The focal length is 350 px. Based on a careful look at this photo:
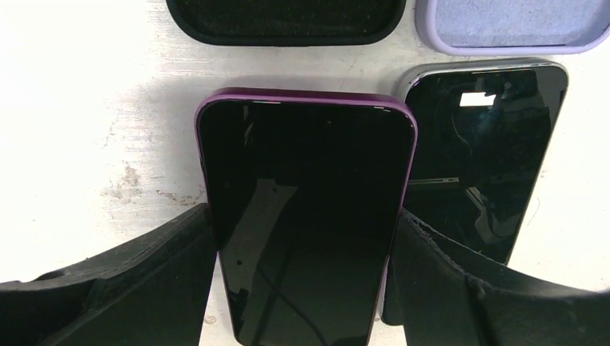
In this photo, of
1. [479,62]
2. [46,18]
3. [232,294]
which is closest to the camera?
[46,18]

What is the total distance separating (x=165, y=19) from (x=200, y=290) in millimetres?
94

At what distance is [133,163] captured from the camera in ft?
0.450

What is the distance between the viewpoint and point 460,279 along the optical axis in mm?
73

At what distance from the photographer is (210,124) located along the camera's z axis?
4.54 inches

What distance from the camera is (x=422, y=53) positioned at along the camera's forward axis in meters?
0.132

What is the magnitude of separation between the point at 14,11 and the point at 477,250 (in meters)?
0.212

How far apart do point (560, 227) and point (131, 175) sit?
0.222 meters

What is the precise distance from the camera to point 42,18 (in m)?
0.110

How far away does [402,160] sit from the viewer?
0.120 metres

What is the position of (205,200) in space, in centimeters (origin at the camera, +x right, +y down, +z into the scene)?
(-4.3, 1.2, 15.0)

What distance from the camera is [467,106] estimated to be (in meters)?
0.135

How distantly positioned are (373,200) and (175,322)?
0.077 metres

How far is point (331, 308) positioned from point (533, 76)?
131mm

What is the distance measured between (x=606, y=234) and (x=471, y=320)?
196 millimetres

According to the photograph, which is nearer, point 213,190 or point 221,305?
point 213,190

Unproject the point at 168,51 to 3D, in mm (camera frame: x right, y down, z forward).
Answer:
(-47, -42, 120)

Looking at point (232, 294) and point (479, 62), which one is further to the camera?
point (232, 294)

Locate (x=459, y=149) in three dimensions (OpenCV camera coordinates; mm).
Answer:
(65, -10, 145)

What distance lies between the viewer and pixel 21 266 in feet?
0.500

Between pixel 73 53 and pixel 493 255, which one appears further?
pixel 493 255

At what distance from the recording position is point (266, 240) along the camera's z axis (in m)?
0.141

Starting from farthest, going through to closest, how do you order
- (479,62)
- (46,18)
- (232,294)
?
(232,294), (479,62), (46,18)
